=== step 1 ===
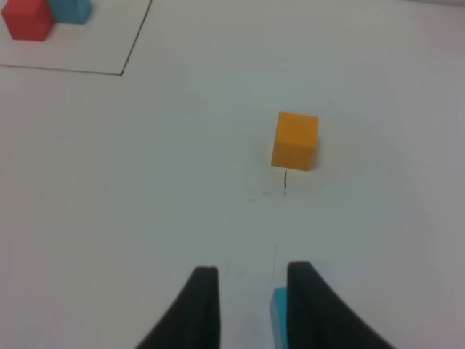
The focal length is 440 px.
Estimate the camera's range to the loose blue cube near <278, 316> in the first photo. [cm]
33.0
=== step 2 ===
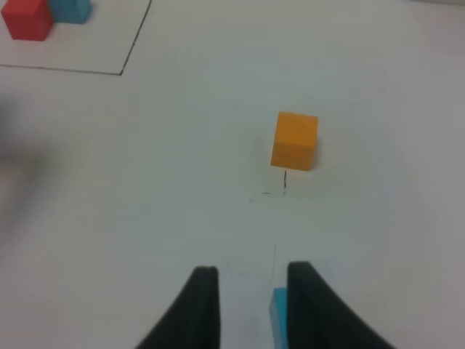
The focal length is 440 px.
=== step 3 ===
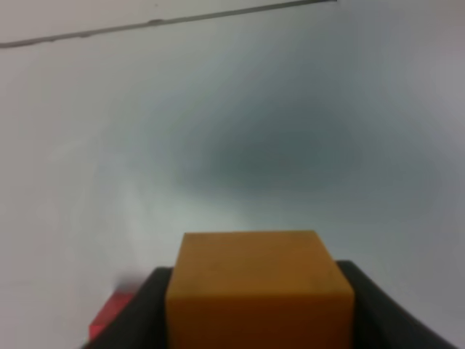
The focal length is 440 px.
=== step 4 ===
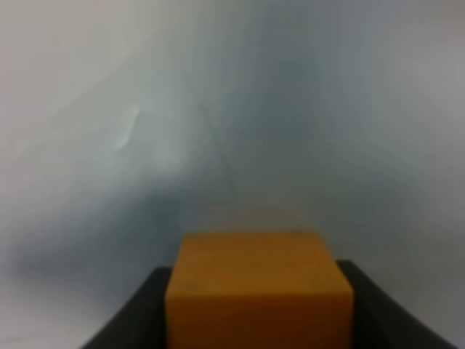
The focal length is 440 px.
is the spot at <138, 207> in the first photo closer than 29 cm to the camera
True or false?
False.
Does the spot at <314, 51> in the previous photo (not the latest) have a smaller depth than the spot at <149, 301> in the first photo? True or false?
True.
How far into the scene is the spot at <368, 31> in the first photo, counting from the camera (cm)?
59.7
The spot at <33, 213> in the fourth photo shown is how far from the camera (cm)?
13.0
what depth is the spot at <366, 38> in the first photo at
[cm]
58.6
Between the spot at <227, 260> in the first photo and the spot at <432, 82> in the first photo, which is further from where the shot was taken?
spot at <432, 82> in the first photo
